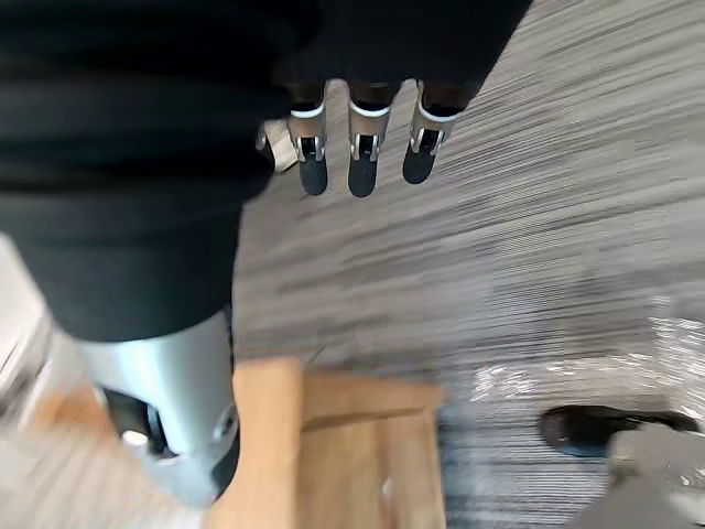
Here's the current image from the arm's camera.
ok so the point at column 105, row 251 and the point at column 379, row 303, which one is further away from the camera in this shot
a. the point at column 105, row 251
b. the point at column 379, row 303
Answer: b.
What distance separates the point at column 373, row 357 from the camera?
a. 0.364 metres
b. 0.701 metres
c. 1.352 metres
d. 2.608 metres
Answer: b.
What distance separates the point at column 229, row 409 from the camera?
a. 0.114 metres
b. 0.234 metres
c. 0.978 metres
d. 0.478 metres
Answer: a.
Report the point-to-point distance between the point at column 689, row 413 and the point at column 105, row 251.
a. 0.072 metres
b. 0.699 metres
c. 0.327 metres
d. 0.153 metres
Answer: b.
distance from the point at column 229, row 409 to the point at column 379, row 303?
a. 0.626 metres
b. 0.899 metres
Answer: a.
Which one is closer up, the point at column 689, row 413 or the point at column 664, row 86?
a. the point at column 664, row 86
b. the point at column 689, row 413
Answer: b.
